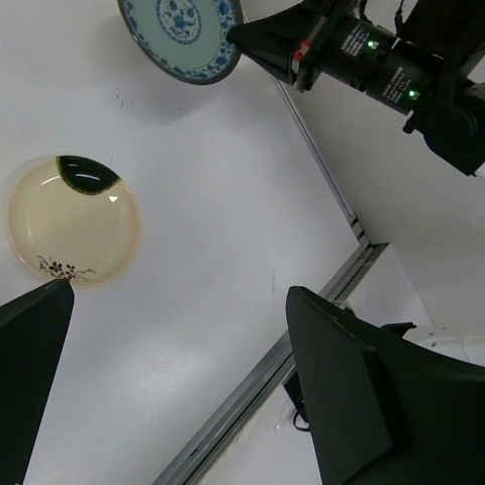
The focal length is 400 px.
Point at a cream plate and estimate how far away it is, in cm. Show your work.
Pixel: (73, 212)
Edge pixels: (8, 205), (140, 235)
Size in pixels = √((140 - 8)² + (235 - 205)²) = 135 px
Real size ≈ 15.0 cm
Distance from the camera = focal length × real size / size in pixels = 400 × 15.0 / 135 = 44.4 cm
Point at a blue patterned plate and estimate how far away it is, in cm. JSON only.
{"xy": [180, 34], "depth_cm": 40.1}
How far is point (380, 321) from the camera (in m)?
0.714
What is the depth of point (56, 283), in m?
0.139
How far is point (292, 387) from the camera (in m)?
0.577
